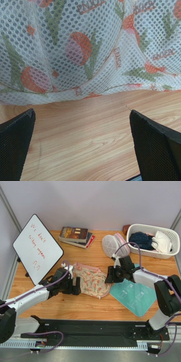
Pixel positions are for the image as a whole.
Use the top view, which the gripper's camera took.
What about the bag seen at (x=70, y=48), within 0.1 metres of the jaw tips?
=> Yes.
